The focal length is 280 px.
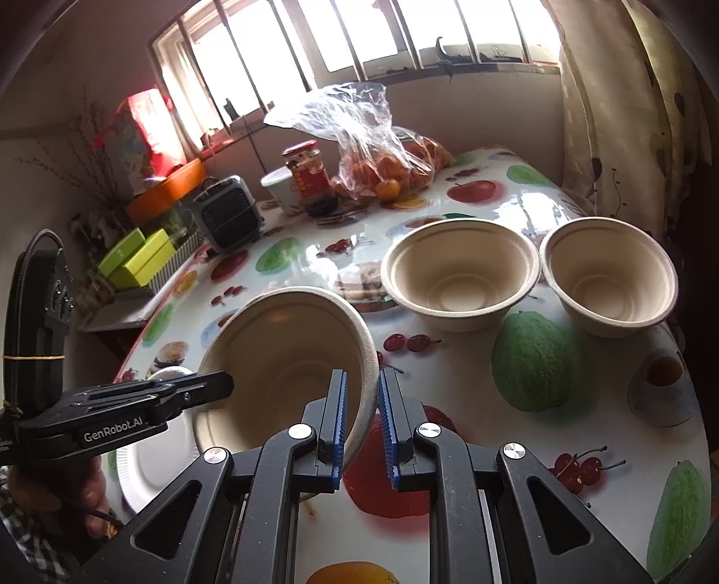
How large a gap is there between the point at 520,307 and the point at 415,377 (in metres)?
0.113

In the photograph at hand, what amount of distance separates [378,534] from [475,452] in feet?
0.382

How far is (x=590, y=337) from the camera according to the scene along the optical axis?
165mm

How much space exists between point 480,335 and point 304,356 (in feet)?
0.457

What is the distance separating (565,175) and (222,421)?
82.4cm

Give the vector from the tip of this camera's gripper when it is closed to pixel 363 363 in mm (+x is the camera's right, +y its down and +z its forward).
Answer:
(1, -11, -6)

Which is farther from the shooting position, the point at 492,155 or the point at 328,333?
the point at 492,155

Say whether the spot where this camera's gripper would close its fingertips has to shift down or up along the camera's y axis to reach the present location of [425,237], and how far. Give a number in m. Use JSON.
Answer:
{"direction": "up", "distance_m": 0.102}

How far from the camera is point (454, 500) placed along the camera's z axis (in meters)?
0.050

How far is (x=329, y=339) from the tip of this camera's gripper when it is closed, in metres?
0.049

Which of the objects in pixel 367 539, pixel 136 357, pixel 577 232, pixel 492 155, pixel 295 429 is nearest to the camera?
pixel 295 429

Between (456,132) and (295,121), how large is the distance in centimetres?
36.9

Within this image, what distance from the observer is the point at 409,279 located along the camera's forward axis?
0.244 m

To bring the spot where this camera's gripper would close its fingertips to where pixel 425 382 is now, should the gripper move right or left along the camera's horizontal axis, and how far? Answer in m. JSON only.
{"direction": "right", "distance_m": 0.049}

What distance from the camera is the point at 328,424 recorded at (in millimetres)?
84

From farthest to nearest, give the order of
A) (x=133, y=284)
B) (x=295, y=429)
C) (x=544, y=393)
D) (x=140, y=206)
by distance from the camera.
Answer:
(x=140, y=206), (x=133, y=284), (x=544, y=393), (x=295, y=429)

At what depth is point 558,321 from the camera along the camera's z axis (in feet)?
0.618

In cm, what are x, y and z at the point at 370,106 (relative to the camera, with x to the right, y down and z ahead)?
(2.3, -38.3, 43.2)

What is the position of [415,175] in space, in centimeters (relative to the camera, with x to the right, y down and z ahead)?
(9.5, -21.7, 41.7)

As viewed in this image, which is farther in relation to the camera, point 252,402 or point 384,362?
point 384,362

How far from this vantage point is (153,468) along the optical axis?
195mm

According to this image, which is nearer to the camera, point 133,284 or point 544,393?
point 544,393

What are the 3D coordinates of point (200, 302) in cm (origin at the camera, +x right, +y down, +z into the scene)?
(-26.1, -0.6, 40.4)

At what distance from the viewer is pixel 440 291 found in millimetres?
253

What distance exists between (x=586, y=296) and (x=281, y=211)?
23.06 inches

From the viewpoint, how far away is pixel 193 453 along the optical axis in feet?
0.649

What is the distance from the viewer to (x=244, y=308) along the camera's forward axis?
7.10 inches
